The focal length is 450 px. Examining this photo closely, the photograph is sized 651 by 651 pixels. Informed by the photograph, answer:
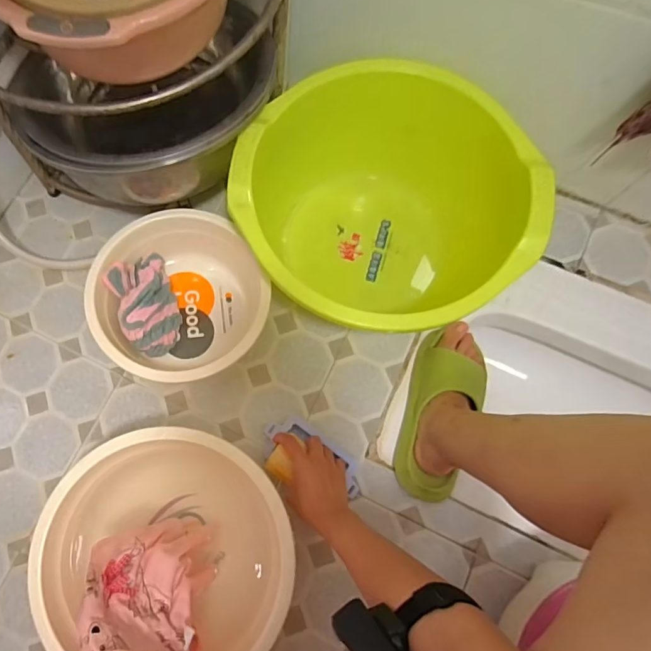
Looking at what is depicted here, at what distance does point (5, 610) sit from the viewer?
0.55m

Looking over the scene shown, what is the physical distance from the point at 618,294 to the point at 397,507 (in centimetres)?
49.3

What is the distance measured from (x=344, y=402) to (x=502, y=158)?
0.41m

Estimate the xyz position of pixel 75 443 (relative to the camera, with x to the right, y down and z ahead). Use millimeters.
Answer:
(-392, 186, 635)

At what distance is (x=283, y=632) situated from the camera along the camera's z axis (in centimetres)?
59.8

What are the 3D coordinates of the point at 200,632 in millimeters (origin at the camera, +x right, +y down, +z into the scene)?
(-163, 401, 538)

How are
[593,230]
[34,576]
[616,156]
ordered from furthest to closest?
[593,230]
[616,156]
[34,576]

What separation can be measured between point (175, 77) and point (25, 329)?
455 millimetres

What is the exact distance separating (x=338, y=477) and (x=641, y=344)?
1.821 ft

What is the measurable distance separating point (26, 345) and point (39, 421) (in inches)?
5.18

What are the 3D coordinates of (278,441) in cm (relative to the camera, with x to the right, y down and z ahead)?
(-7.3, 16.9, 63.6)

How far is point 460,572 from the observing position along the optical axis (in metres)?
0.66

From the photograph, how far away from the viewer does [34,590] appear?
0.47 meters

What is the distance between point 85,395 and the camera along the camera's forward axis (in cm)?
65.9

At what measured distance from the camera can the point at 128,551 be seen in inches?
18.49

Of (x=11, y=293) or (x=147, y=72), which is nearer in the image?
(x=147, y=72)

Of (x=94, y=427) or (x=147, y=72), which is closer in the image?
(x=147, y=72)

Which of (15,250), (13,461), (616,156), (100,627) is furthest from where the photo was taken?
(616,156)

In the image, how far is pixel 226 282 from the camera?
75.5 centimetres

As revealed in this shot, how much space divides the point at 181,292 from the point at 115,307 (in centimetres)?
11.6

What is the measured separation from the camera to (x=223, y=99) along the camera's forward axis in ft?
2.51

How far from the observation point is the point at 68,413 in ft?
2.12

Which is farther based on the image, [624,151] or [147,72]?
[624,151]
